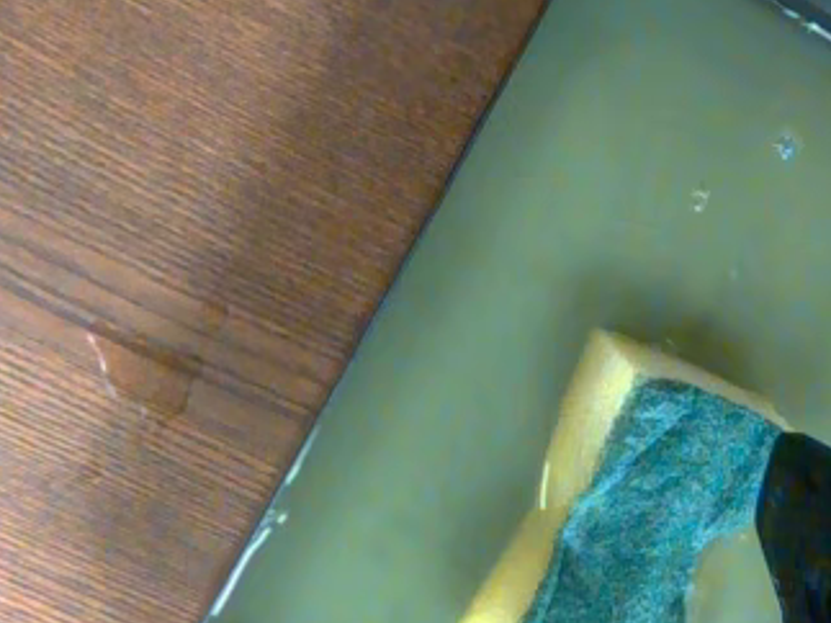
If only the right half of the picture were blacked out, would the sponge near 665,433 be mostly blacked out too?
(1) no (2) yes
(2)
If the camera panned right, would the sponge near 665,433's distance from the centre of the view grow?
(1) no (2) yes
(1)
Suppose the shallow pale liquid near 716,199 were carried across to the other side of the gripper. Would the gripper then be to the right of it, as the camera sees it?
(1) no (2) yes
(2)
